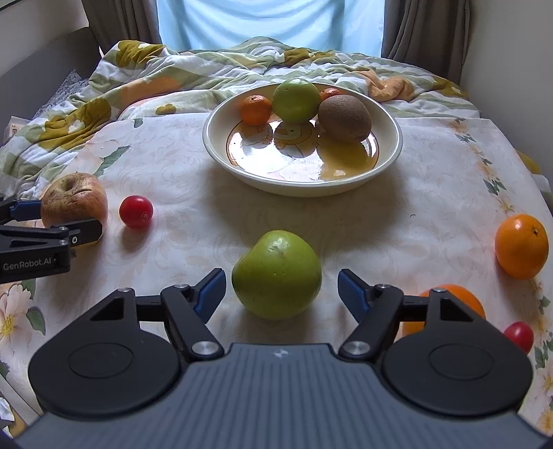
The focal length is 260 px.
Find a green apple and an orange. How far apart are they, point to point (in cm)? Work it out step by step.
Green apple: at (277, 279), depth ≈ 11.1 cm
Orange: at (256, 110), depth ≈ 26.3 cm
Gap in the image plane ≈ 14.2 cm
Depth gap = 26.3 - 11.1 = 15.2 cm
Total distance = √(gap in the image plane² + depth gap²) = √(14.2² + 15.2²) = 20.8 cm
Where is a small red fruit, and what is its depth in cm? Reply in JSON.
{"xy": [135, 209], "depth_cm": 18.8}
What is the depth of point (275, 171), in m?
0.23
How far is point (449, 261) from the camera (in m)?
0.17
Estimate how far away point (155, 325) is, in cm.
13.4
